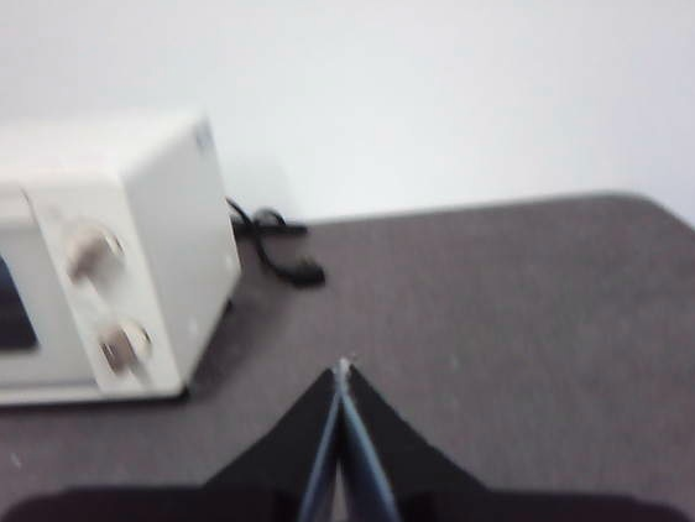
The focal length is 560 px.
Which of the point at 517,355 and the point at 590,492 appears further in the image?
the point at 517,355

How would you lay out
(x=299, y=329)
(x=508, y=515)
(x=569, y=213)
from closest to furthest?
(x=508, y=515) → (x=299, y=329) → (x=569, y=213)

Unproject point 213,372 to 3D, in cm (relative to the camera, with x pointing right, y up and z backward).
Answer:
(-11.7, -9.8, -48.4)

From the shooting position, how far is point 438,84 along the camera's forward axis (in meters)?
0.70

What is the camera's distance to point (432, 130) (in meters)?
0.73

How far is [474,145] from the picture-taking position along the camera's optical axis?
0.73m

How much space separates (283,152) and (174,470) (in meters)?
0.46

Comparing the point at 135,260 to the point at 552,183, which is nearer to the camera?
the point at 135,260

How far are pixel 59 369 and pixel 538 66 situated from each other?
615mm

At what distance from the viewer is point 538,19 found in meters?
0.67

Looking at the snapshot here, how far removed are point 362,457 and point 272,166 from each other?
684 millimetres

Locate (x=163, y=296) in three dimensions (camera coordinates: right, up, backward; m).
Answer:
(-0.130, -0.025, -0.395)

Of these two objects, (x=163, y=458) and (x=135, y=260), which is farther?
(x=163, y=458)

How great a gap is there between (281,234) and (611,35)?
47.3 cm

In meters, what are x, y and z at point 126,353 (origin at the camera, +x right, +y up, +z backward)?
(-0.155, -0.065, -0.392)

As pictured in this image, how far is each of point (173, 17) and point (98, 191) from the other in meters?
0.41

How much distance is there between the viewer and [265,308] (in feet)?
1.90

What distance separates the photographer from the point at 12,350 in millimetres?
408

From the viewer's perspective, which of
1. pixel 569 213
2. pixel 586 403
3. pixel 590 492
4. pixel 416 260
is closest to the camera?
pixel 590 492

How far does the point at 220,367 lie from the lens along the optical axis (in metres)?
0.49

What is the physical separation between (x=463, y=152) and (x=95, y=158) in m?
0.49

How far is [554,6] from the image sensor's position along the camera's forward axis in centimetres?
66.3

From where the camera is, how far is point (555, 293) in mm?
549
